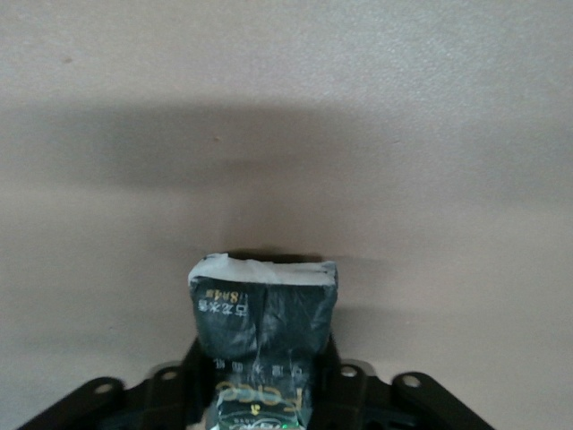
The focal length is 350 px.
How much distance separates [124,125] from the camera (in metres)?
0.13

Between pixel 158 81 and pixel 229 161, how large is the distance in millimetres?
38

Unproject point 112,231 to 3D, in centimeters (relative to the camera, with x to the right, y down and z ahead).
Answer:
(-7.4, 0.6, 14.5)

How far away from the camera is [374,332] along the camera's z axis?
15.8 centimetres

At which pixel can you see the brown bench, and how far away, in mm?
(286,134), 131 mm

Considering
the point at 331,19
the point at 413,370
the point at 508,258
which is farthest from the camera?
the point at 413,370

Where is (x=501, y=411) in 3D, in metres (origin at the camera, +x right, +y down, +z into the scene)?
(0.106, 0.097, 0.171)

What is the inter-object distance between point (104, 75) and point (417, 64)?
0.11 meters

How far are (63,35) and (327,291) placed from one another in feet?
0.42

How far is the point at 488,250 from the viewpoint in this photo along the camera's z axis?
144 millimetres

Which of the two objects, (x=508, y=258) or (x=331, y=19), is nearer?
(x=331, y=19)

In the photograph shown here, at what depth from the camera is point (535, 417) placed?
0.563 ft

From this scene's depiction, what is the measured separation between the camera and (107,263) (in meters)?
0.15

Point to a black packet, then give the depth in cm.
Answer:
[262,327], 12.1 cm

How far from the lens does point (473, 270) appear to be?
147 millimetres

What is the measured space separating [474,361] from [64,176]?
0.20 m

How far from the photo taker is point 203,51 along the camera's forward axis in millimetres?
122

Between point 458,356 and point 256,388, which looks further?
point 458,356

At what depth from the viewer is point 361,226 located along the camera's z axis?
0.464 feet
